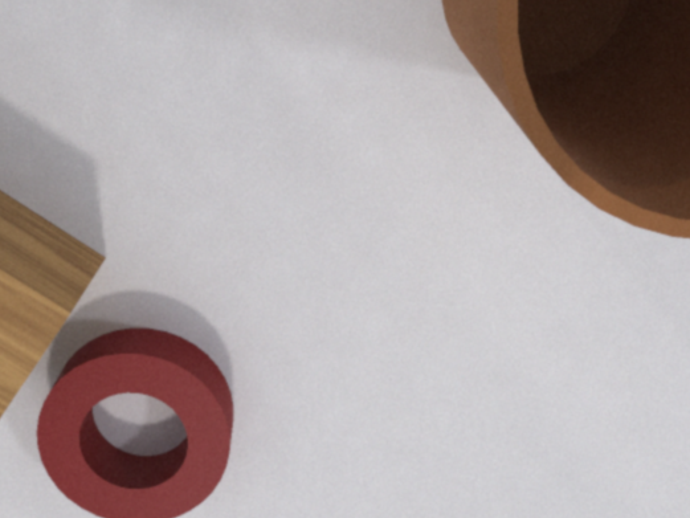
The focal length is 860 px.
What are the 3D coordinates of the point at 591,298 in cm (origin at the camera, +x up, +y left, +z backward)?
(-1.2, -7.3, -26.3)

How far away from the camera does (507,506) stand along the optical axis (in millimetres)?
285

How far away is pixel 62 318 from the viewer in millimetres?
207

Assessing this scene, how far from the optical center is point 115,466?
0.852 feet

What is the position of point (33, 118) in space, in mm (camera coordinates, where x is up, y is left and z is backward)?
(39, 87, -235)

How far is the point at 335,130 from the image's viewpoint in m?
0.242

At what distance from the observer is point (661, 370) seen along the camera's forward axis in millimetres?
272

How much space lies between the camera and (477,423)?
0.900 ft

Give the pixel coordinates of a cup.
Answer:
(668, 80)

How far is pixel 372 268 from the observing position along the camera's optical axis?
25.6cm

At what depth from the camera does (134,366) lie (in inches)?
9.45
